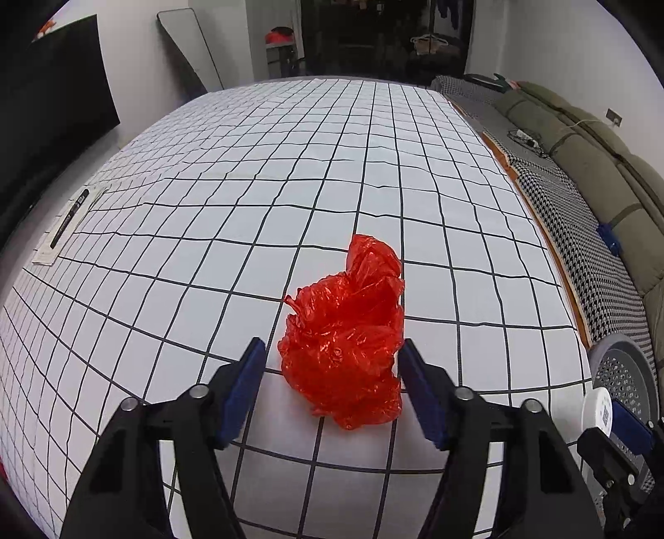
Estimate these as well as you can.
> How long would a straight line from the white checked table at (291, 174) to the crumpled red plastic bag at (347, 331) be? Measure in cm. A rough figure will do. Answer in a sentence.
From the white checked table at (291, 174) to the crumpled red plastic bag at (347, 331) it is 22 cm.
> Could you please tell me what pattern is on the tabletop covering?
Black grid lines on white
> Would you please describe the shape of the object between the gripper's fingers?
It is an irregular, crumpled lump that narrows towards the top.
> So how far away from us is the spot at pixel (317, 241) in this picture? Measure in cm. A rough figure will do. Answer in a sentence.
The distance from the camera to the spot at pixel (317, 241) comes out to 20 cm.
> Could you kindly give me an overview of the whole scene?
A crumpled red plastic bag sits on a large table with a white checked cover, with dark gripper fingers on either side of it. A sofa with olive-brown cushions runs along the right, and a large dark screen is on the left. A dark, open doorway or closet area with hanging items is at the back of the room.
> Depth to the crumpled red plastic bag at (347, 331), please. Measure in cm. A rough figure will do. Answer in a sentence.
The distance between the lens and the crumpled red plastic bag at (347, 331) is 8 cm.
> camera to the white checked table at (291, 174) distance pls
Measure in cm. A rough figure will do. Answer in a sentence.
From the lens, the white checked table at (291, 174) is about 26 cm away.
